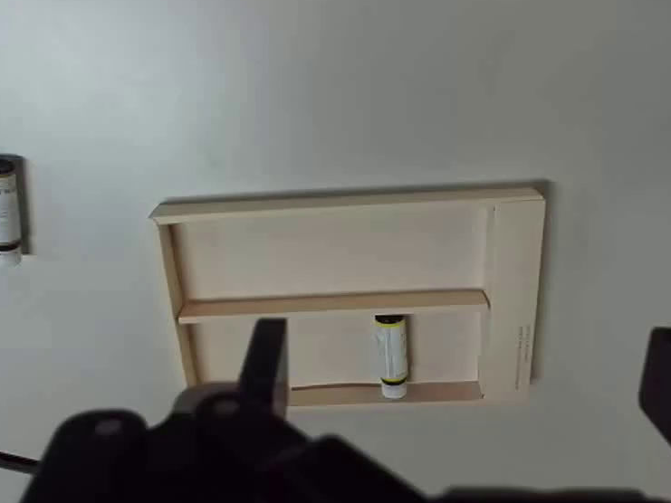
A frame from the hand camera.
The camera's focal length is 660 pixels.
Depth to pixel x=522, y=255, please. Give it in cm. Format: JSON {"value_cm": 49.1}
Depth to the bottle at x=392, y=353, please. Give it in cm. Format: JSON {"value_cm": 53.0}
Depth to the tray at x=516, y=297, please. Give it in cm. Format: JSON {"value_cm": 50.6}
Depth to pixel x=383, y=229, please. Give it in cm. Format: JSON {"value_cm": 50.6}
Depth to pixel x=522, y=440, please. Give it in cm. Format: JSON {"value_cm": 59.2}
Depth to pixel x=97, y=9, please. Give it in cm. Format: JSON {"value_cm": 44.4}
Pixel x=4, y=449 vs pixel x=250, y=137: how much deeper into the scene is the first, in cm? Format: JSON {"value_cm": 12.5}
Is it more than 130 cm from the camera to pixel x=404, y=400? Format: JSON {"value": false}
